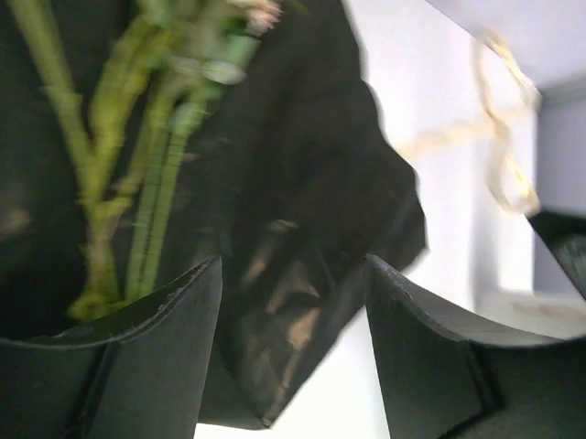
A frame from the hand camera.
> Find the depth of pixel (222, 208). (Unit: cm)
Roughly 34.9 centimetres.
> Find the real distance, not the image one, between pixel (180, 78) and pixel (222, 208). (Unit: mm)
The distance is about 124 millimetres.
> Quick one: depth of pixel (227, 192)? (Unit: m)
It's roughly 0.353 metres from the lens.
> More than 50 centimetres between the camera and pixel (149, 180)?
no
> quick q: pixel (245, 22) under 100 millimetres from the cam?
no
